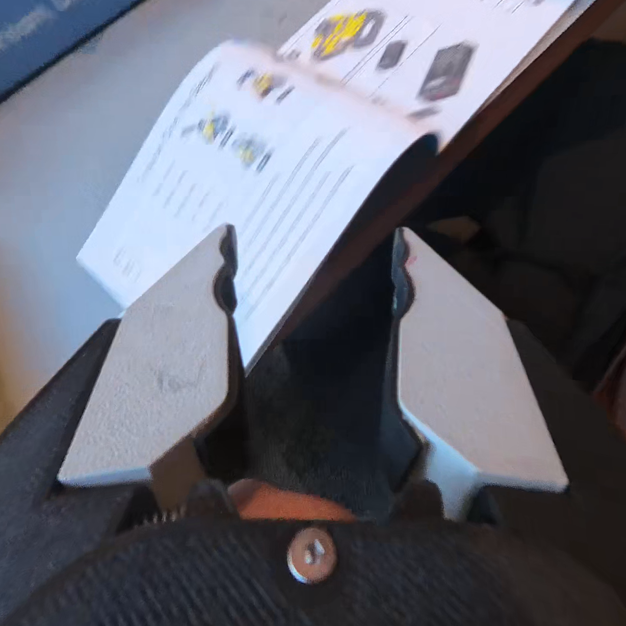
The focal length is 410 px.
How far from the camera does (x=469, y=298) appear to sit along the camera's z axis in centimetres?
9.8

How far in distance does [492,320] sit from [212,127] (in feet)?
0.588

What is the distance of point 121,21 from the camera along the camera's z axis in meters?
0.285

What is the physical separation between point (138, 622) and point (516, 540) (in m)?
0.046

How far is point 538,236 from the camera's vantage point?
0.957 ft

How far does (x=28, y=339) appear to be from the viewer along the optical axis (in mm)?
220

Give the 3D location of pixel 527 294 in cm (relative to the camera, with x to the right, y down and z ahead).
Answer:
(14.6, -1.6, 27.8)

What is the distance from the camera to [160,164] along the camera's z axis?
8.77 inches

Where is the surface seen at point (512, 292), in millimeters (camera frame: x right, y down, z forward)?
(138, -18, 282)

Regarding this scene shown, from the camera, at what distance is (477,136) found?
0.722ft

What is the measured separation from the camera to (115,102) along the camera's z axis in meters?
0.260

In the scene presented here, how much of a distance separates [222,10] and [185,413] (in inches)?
11.97

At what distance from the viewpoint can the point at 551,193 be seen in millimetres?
296

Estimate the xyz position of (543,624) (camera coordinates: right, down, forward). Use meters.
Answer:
(0.025, 0.033, 0.048)

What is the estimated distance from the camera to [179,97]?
215 millimetres
